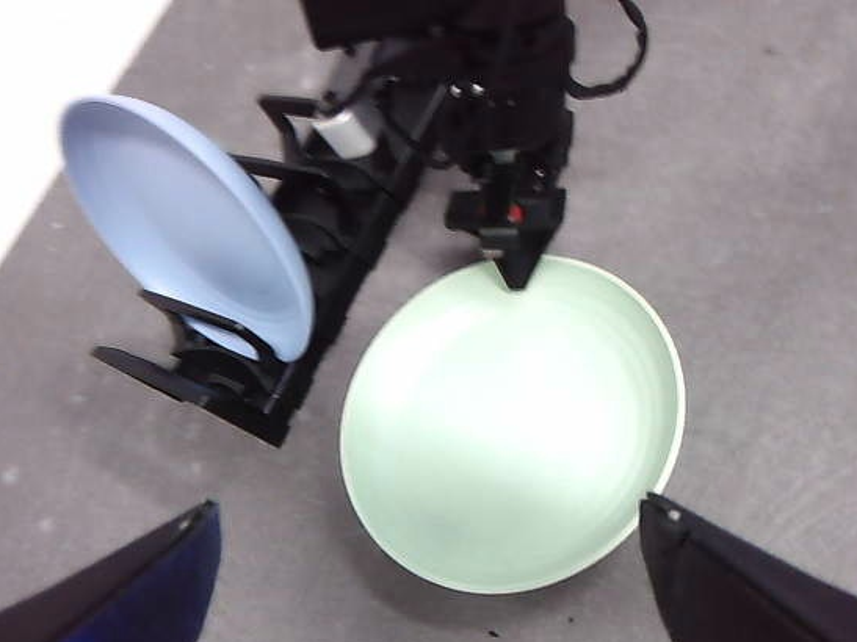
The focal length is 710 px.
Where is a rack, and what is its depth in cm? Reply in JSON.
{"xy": [232, 370], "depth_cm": 49.9}
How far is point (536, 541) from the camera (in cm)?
38.1
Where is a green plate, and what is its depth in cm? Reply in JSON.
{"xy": [516, 431], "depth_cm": 41.5}
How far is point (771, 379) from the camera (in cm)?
36.8
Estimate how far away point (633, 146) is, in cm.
45.8
